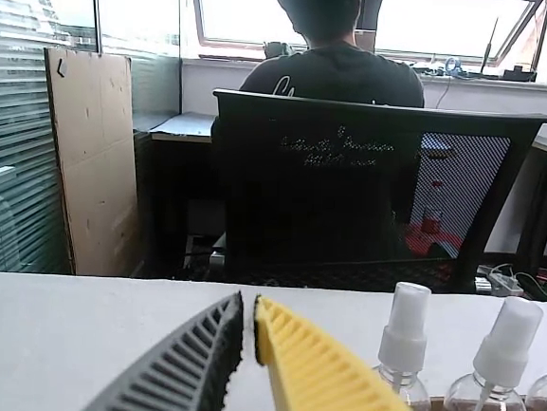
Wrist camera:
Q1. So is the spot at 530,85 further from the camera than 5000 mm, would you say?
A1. no

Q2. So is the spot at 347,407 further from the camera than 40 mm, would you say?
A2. yes

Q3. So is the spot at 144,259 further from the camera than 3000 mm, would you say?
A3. no

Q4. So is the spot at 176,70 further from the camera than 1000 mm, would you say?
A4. yes

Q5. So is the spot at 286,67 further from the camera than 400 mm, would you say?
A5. yes

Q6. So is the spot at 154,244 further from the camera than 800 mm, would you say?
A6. yes

